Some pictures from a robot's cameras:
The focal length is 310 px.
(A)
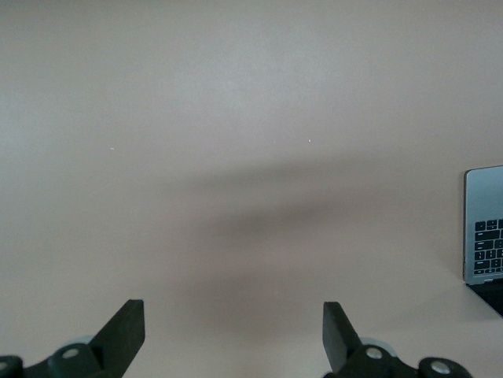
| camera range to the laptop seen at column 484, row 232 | 52 cm |
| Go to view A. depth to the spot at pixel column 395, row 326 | 57 cm |
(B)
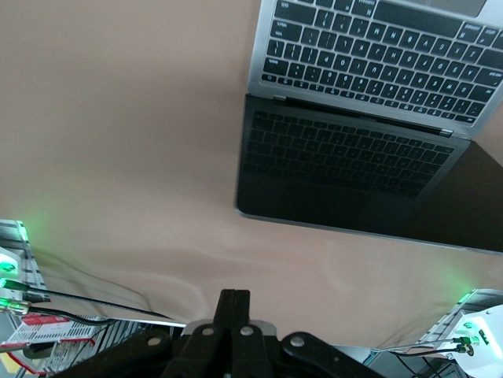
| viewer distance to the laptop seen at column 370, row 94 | 36 cm |
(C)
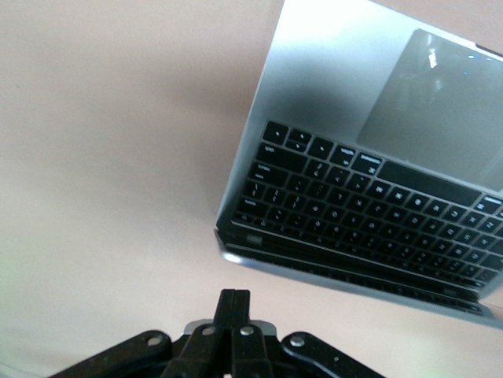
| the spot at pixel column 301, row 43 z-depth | 20 cm |
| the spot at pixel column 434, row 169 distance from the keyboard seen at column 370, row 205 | 6 cm |
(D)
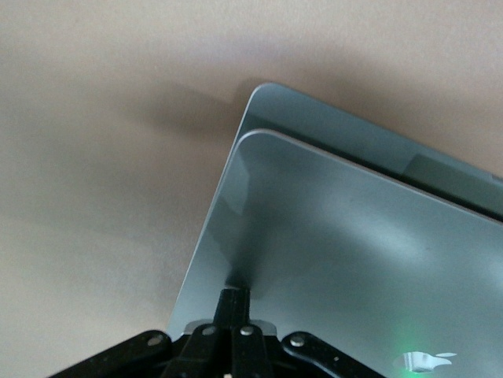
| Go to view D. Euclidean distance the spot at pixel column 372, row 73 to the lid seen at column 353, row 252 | 9 cm |
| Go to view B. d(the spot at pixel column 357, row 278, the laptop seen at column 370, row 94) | 35 cm |
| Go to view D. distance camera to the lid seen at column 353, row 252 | 16 cm |
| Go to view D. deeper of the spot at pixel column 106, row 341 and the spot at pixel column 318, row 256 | the spot at pixel column 106, row 341 |
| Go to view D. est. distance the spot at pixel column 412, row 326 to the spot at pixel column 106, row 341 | 23 cm |
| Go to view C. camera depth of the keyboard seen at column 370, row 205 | 27 cm |
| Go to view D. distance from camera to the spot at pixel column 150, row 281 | 21 cm |
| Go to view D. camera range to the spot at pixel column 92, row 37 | 13 cm |
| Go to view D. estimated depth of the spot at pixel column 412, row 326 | 19 cm |
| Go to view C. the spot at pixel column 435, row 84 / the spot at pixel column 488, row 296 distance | 26 cm |
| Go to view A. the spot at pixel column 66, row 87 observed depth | 48 cm |
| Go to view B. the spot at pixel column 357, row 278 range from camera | 56 cm |
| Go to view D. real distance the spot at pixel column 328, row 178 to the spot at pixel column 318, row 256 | 5 cm |
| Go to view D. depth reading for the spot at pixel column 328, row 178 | 14 cm |
